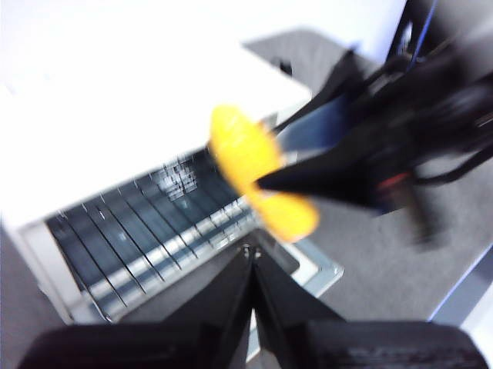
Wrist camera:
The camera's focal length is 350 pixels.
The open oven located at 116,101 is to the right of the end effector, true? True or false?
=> false
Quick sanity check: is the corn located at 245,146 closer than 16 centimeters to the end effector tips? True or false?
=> true
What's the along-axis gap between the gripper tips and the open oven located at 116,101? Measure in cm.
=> ~29.8 centimeters
